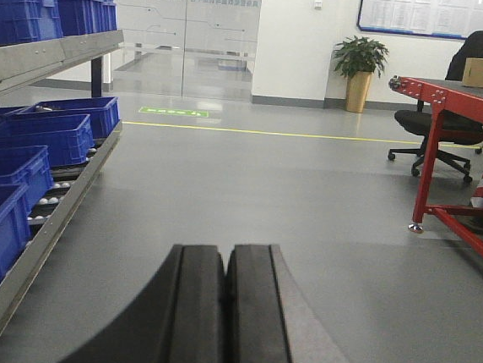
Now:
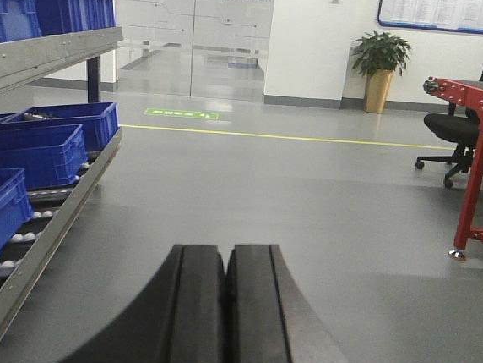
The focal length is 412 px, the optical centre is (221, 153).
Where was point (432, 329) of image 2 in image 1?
[389, 284]
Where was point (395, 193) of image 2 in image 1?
[367, 180]
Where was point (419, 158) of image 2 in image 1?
[391, 151]
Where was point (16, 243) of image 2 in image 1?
[43, 205]
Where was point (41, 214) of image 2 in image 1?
[60, 185]
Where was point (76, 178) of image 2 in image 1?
[86, 159]
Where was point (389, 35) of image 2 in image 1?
[368, 39]
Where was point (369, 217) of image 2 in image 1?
[342, 200]
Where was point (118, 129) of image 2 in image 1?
[119, 121]
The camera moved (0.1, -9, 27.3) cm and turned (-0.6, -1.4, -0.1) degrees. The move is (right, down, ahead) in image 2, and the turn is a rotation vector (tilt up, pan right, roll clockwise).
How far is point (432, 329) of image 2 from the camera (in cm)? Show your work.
Same point in image 1: (389, 284)
Lens distortion: small
With the camera's turn undone = (389, 284) rotated by (0.6, 1.4, 0.1) degrees = (400, 281)
Shift in y = 281 - 329 = -48 px
Pixels from centre = 281 - 153 = 128 px
Depth = (focal length × move down - pixels from centre × move ahead) / shift = (412 × (-9) - 128 × 27.3) / (-48) = (-3708 - 3494.4) / (-48) = -7202.4 / (-48) = 150.0 cm
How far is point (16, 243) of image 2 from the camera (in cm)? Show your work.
Same point in image 1: (43, 205)
Lens distortion: small
With the camera's turn undone = (43, 205) rotated by (0.6, 1.4, 0.1) degrees = (55, 200)
Shift in y = 200 - 243 = -43 px
Pixels from centre = 200 - 153 = 47 px
Depth = (focal length × move down - pixels from centre × move ahead) / shift = (412 × (-9) - 47 × 27.3) / (-43) = (-3708 - 1283.1) / (-43) = -4991.1 / (-43) = 116.1 cm
